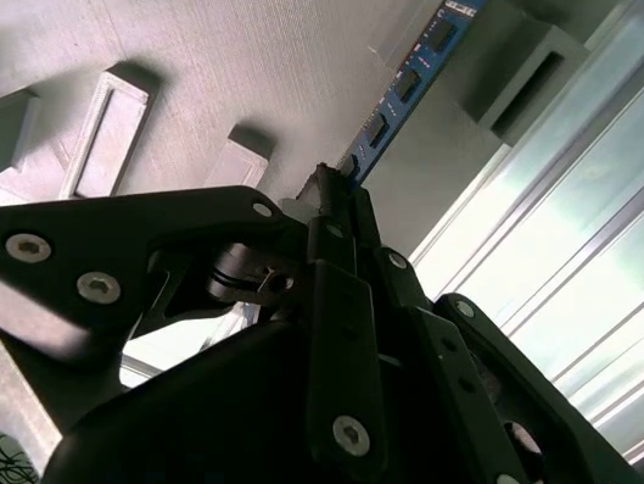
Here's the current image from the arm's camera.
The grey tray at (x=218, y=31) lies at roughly 16.2 centimeters from the camera.
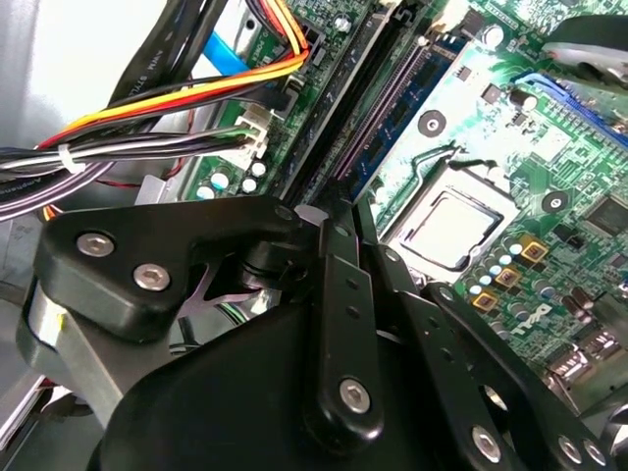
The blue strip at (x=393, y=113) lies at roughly 16.0 centimeters from the camera.
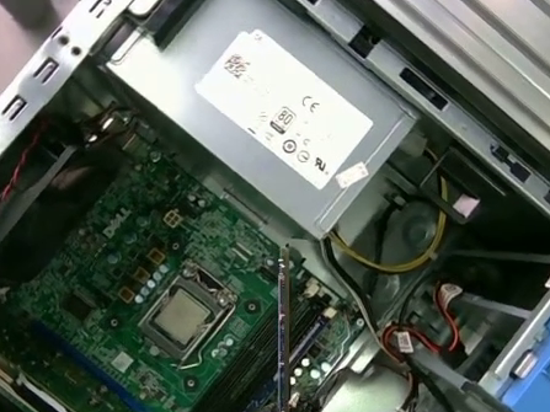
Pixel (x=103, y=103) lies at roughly 28.4 centimeters from the camera.
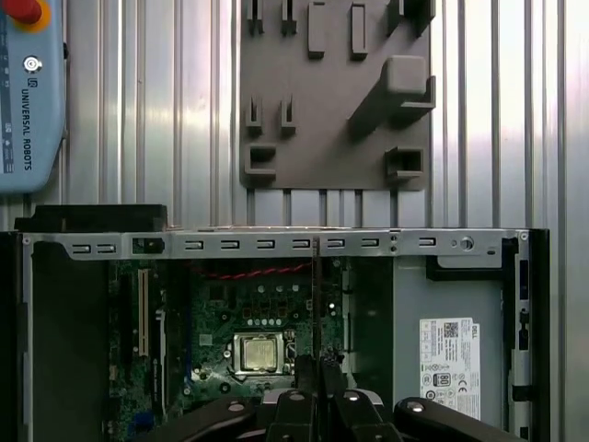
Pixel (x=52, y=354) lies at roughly 25.5 centimeters from the camera.
